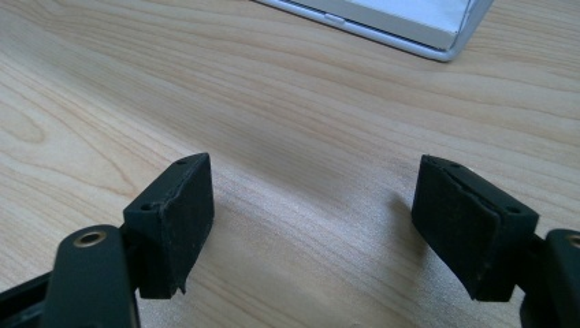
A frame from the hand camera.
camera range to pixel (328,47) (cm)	14.6
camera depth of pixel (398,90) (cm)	13.3
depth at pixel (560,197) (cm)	11.0
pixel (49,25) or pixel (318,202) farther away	pixel (49,25)
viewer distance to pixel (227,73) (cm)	13.8
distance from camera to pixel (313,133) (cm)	12.3
